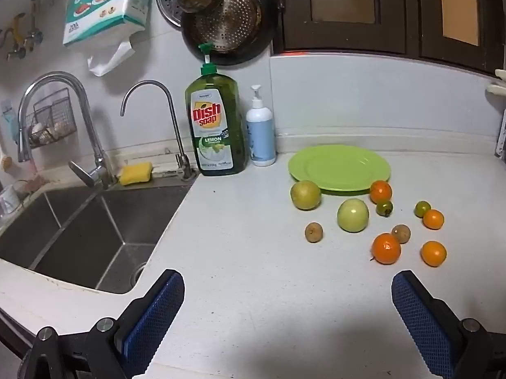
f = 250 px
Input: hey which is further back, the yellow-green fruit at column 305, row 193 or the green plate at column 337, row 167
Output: green plate
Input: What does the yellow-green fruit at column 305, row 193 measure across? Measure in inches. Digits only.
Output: 2.0
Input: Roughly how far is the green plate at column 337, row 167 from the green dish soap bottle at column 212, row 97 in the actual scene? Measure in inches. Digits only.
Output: 12.0
